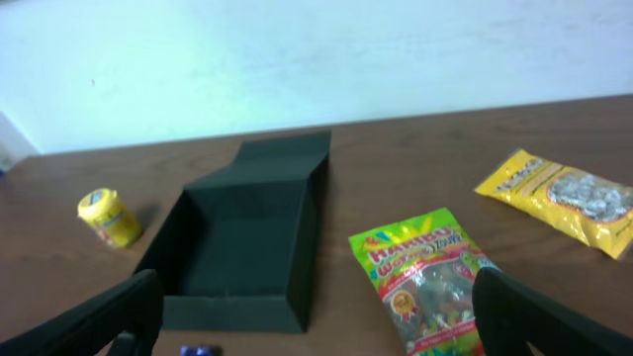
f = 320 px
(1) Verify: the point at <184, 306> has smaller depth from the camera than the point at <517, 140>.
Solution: Yes.
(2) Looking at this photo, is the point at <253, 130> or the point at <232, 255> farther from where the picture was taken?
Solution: The point at <253, 130>.
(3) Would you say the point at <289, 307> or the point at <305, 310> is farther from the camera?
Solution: The point at <305, 310>.
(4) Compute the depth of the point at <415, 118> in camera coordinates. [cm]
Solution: 63.5cm.
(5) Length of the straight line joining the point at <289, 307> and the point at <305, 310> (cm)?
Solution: 5.5cm.
